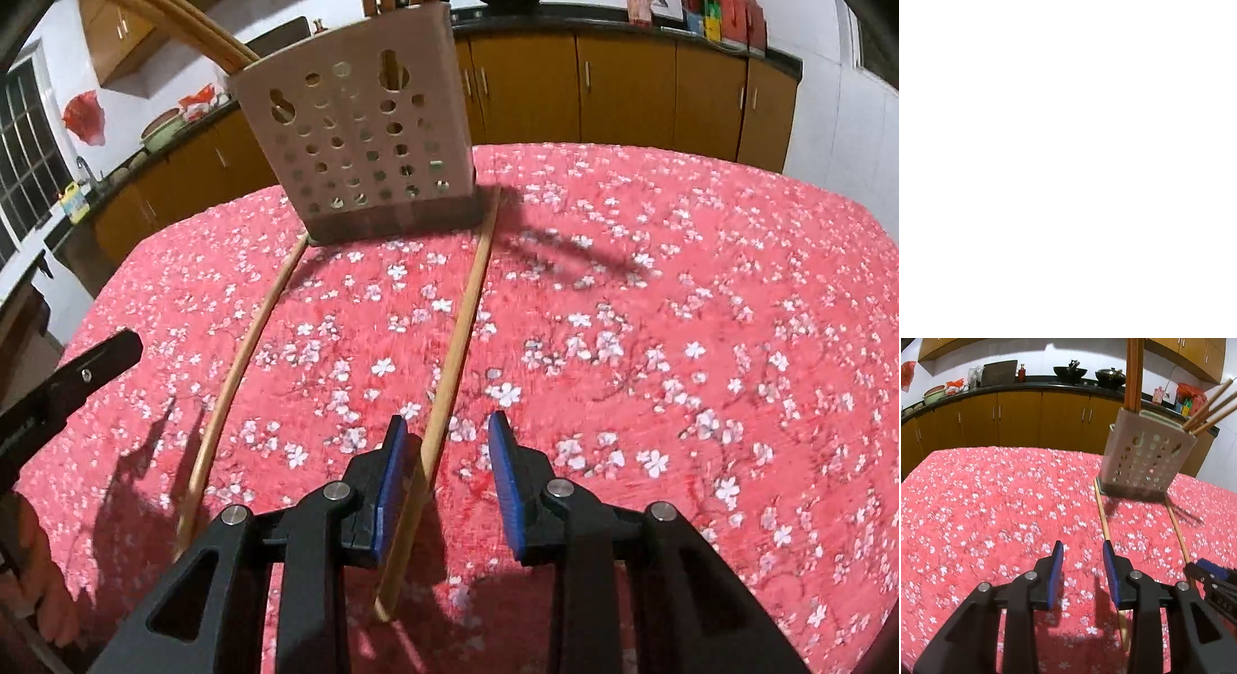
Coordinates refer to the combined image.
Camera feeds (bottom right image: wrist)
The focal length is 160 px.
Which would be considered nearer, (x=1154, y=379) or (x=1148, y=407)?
(x=1148, y=407)

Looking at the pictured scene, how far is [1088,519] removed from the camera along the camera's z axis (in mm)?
222

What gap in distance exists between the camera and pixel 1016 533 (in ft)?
0.631

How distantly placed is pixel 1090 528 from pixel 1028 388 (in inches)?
50.59

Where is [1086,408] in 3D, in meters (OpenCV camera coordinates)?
(0.125, -0.801, 1.123)

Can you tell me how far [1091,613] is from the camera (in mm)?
131

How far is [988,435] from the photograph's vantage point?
1231mm

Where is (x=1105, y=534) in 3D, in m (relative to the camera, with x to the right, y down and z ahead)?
(0.048, 0.037, 0.201)

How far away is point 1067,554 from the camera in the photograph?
180 mm

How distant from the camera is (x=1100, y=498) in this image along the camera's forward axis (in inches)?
10.23

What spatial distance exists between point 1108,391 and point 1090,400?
177mm

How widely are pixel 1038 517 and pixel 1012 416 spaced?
128.2 cm

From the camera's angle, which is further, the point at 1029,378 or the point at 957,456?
the point at 1029,378

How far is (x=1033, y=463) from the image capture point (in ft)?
1.028

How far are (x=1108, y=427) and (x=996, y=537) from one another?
4.434 ft

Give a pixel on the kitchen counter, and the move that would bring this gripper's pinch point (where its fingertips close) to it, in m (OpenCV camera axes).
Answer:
(1032,387), offset (-0.322, -0.965, 0.847)

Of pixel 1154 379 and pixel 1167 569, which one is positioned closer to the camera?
pixel 1167 569

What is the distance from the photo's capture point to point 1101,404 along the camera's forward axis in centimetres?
109.5
